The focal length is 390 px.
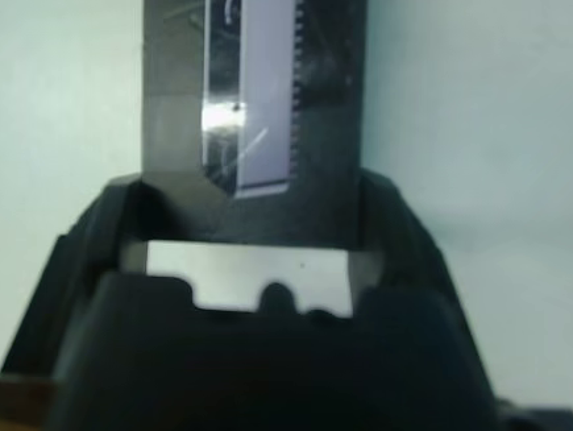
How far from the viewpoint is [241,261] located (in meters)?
0.159

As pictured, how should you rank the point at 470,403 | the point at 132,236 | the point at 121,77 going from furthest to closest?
the point at 121,77
the point at 132,236
the point at 470,403

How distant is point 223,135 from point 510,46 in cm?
11.8

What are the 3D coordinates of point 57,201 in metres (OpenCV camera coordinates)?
(-0.098, -0.006, 0.157)

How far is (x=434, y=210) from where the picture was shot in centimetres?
15.5

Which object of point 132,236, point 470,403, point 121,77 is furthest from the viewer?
point 121,77

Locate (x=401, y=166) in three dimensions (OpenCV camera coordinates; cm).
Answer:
(4.3, -1.9, 15.4)

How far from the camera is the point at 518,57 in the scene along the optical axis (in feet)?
0.490

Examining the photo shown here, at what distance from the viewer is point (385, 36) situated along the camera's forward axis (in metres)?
0.149

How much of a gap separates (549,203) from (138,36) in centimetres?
17.0

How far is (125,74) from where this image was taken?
0.151 m

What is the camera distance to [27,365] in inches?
2.25

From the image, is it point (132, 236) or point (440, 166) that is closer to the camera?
point (132, 236)

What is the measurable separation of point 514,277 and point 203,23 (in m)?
0.143

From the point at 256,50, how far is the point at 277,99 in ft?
0.042

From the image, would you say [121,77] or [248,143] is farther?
[121,77]

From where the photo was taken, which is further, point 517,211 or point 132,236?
point 517,211

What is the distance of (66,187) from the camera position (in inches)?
6.16

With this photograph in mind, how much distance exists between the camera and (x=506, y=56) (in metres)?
0.149

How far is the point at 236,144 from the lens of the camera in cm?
9.7

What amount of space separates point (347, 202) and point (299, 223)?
0.50 inches

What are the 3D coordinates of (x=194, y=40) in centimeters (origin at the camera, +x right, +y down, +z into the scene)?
(-2.3, -4.4, 9.4)

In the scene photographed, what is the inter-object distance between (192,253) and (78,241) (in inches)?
3.20
